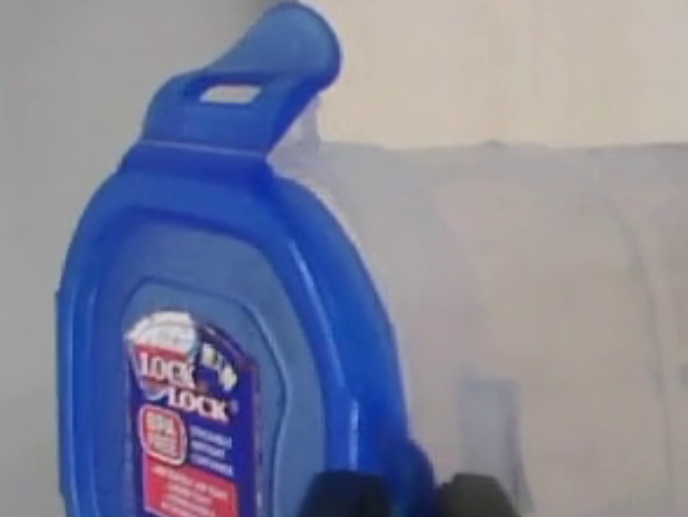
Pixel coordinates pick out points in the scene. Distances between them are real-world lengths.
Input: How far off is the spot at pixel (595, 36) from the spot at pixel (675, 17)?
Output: ~33 millimeters
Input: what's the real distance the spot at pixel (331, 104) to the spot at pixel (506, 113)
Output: ~121 millimeters
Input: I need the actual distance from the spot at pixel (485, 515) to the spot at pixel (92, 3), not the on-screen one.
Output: ~411 millimeters
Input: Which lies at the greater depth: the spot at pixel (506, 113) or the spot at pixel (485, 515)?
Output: the spot at pixel (506, 113)
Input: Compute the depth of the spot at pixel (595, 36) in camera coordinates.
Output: ~337 millimeters
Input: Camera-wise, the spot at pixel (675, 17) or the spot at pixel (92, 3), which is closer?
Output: the spot at pixel (675, 17)
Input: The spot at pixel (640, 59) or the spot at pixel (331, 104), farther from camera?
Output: the spot at pixel (331, 104)
